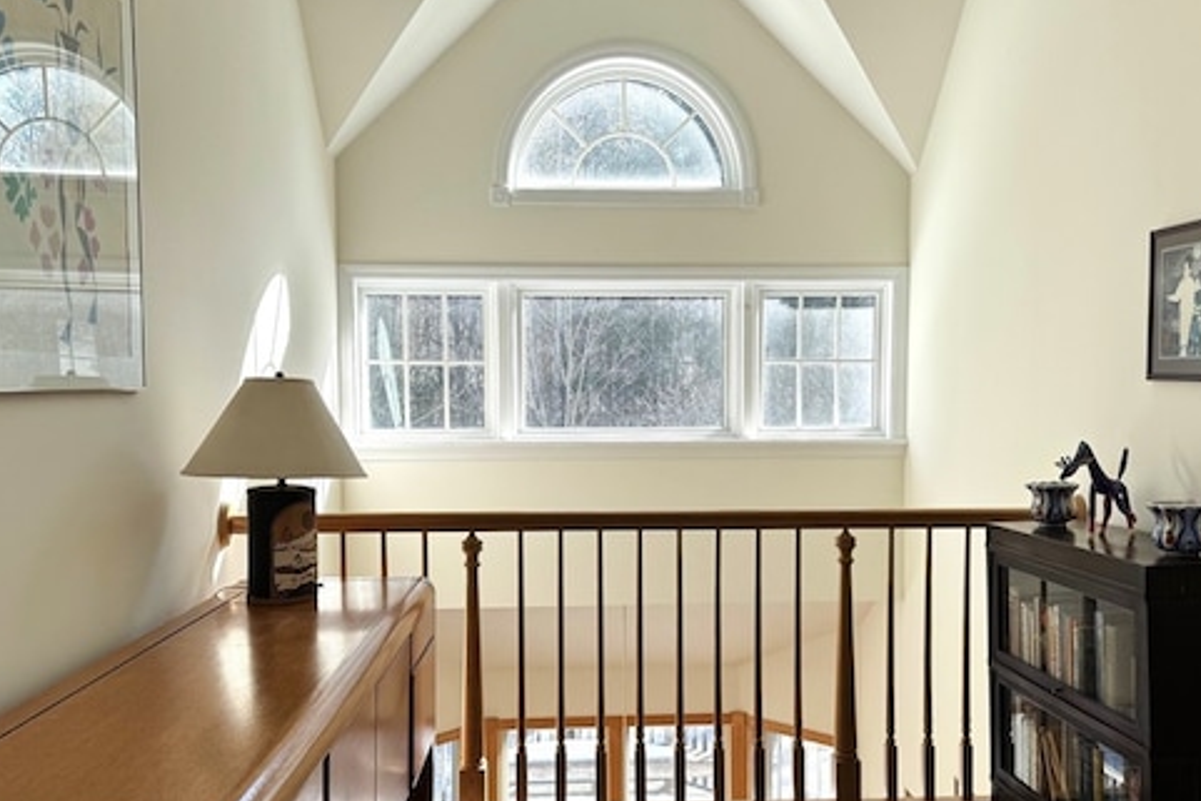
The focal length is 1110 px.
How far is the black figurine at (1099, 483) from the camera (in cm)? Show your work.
Opposite edges: (1089, 444), (1089, 530)
Physical span ≈ 21.1 cm
Apparent span = 530 - 444 = 86 px
Depth = focal length * physical span / apparent span = 1110 * 21.1 / 86 = 272.3 cm
